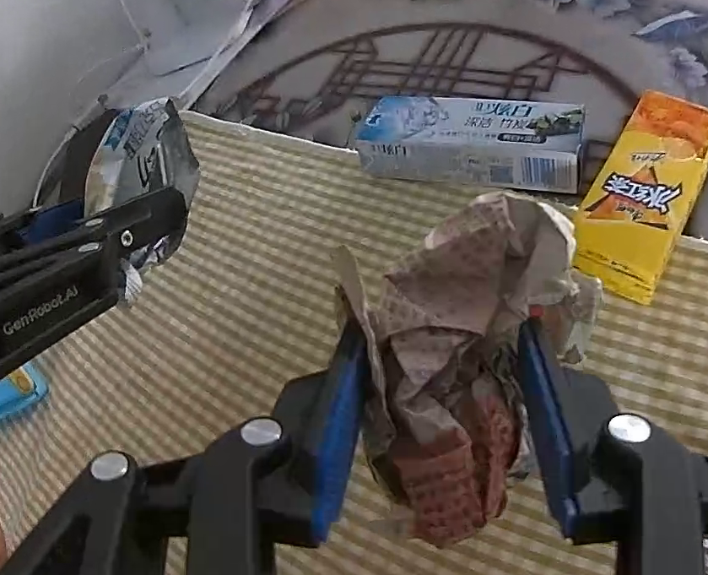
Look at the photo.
(1) Along the viewing direction, how far away is pixel (434, 302) in centimeters? Return JSON.
Solution: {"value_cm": 11.5}
(2) How far does the camera sit from pixel (112, 79) in centimeters? Return JSON.
Solution: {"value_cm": 59.1}
(3) How far away from the viewer does pixel (391, 319) sit in centimeters? Return JSON.
Solution: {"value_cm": 11.6}
(4) Let me know the depth of pixel (418, 322). (Unit: centimeters) Return JSON.
Solution: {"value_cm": 11.3}
